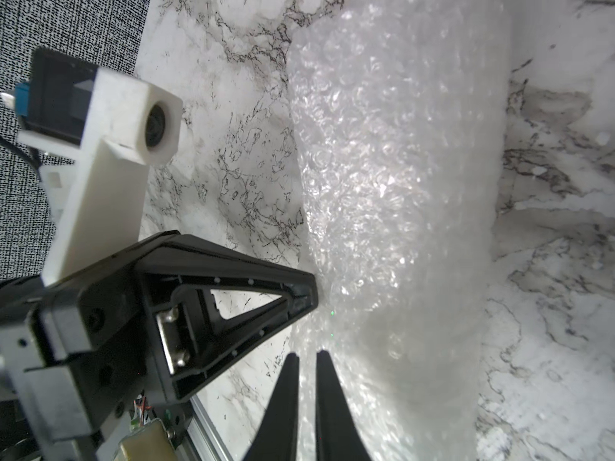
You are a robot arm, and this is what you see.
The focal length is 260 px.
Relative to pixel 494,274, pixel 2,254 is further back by 330 millimetres.
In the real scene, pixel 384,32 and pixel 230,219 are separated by 210 millimetres, point to point.
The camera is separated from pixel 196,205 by 295 millimetres.
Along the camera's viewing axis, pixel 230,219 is 261 millimetres out.
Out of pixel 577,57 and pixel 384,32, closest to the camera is pixel 384,32.
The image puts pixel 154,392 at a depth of 119 millimetres.
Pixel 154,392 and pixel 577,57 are 246 millimetres apart.
